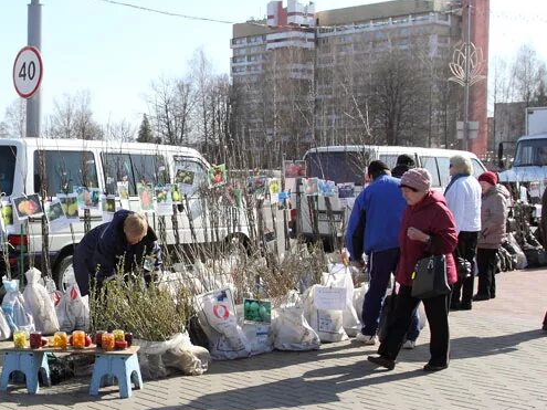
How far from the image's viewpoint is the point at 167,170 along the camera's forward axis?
10047mm

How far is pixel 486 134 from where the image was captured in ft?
239

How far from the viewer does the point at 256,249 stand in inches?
332

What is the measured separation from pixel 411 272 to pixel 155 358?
2135 mm

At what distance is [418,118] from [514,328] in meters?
50.3

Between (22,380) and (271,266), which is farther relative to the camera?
(271,266)

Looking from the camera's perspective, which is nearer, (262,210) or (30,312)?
(30,312)

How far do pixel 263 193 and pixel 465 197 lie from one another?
91.5 inches

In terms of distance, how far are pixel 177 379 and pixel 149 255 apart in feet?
3.90

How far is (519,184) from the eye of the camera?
57.5ft

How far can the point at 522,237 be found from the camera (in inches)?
535

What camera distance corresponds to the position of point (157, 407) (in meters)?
5.57

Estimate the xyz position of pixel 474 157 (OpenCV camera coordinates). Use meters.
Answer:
(4.14, -0.98, 16.59)

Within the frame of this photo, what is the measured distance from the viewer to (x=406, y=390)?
6.04 metres

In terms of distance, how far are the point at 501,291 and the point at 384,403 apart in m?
5.49

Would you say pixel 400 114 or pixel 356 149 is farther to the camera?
pixel 400 114

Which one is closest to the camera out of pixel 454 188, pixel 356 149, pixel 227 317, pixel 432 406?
pixel 432 406

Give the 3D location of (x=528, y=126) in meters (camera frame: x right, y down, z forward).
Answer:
(6.78, -2.08, 21.44)

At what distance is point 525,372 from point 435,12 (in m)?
71.0

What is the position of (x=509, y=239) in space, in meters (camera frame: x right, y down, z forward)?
(3.84, 0.56, 13.09)

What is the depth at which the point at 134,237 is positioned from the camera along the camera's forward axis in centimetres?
667

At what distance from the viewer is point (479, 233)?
30.0 feet

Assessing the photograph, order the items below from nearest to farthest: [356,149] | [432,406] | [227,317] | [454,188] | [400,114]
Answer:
1. [432,406]
2. [227,317]
3. [454,188]
4. [356,149]
5. [400,114]
